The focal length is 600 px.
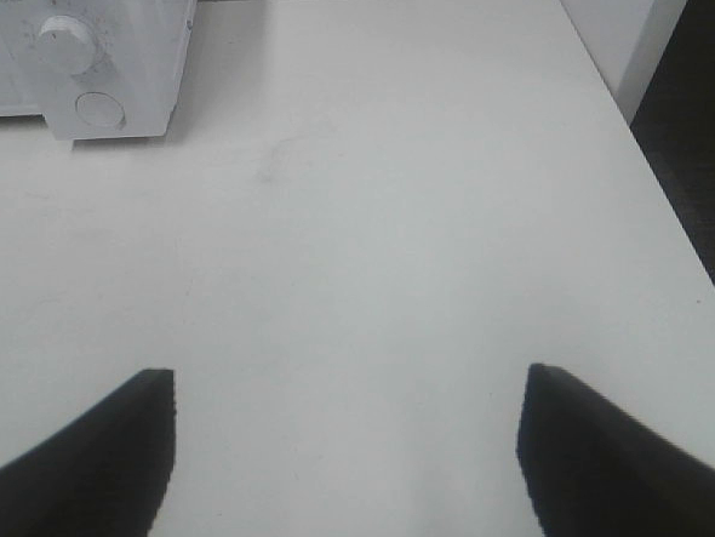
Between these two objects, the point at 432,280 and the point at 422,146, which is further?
the point at 422,146

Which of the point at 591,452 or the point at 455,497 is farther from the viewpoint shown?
the point at 455,497

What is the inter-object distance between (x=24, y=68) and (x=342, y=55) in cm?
28.7

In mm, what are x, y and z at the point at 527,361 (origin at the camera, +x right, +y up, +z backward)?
(106, -58, -383)

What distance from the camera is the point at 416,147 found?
0.514m

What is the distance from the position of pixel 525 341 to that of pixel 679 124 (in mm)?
1510

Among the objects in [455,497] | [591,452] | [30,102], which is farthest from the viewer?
[30,102]

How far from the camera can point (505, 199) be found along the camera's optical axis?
474mm

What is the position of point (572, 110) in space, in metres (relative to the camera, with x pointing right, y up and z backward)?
(0.193, 0.141, -0.546)

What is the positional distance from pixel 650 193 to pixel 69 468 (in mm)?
487

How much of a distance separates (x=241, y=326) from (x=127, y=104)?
20.7 centimetres

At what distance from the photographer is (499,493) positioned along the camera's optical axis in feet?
1.088

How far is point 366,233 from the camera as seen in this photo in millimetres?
451

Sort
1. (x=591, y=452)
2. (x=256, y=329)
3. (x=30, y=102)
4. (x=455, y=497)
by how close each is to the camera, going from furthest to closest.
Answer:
(x=30, y=102)
(x=256, y=329)
(x=455, y=497)
(x=591, y=452)

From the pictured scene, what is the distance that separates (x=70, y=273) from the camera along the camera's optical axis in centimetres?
42.8

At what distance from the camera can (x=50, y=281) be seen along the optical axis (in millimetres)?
423

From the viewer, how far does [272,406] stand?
1.192ft

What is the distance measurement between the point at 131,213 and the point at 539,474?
41.6 centimetres

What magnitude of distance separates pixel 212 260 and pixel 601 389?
0.888 ft

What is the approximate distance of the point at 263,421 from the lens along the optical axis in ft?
1.174

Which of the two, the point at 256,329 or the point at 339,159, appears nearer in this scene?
the point at 256,329

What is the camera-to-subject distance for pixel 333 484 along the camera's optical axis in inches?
13.17

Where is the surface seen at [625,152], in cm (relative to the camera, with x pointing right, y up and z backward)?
(22.3, 9.7, -50.9)
